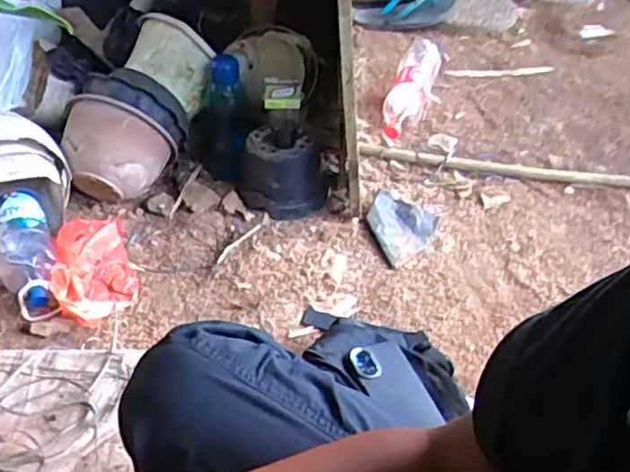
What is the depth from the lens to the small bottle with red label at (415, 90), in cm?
143.5
